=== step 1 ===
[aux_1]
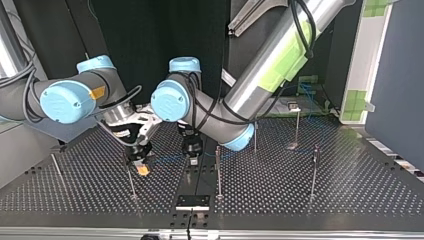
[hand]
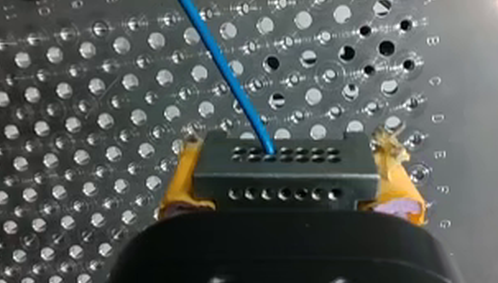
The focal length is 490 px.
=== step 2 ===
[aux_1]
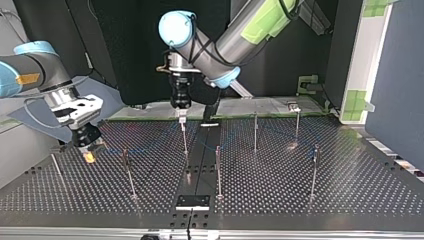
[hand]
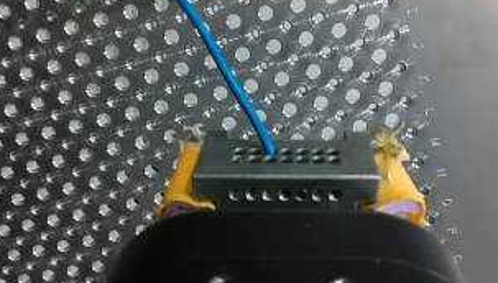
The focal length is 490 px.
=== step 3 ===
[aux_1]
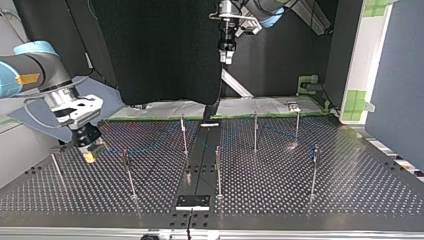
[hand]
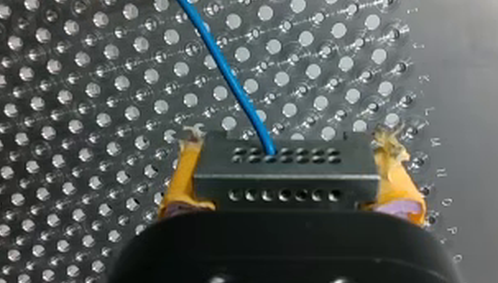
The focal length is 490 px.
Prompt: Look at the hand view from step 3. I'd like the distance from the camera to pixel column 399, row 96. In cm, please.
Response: 32.3

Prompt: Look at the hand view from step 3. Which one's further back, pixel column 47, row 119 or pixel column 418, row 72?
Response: pixel column 47, row 119

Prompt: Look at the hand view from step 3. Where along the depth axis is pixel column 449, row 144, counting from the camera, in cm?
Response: 32.7

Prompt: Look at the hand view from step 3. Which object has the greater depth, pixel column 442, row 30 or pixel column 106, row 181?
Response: pixel column 106, row 181

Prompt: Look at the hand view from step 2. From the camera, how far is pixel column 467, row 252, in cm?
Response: 34.4

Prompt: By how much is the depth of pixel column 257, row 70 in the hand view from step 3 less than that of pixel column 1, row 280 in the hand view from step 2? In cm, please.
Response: 8.0

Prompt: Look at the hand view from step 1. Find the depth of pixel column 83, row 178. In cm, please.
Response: 32.7

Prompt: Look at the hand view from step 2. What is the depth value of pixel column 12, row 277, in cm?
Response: 41.0

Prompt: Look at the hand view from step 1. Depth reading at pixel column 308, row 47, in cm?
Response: 27.8

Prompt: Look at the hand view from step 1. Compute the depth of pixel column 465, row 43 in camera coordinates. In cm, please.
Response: 26.1

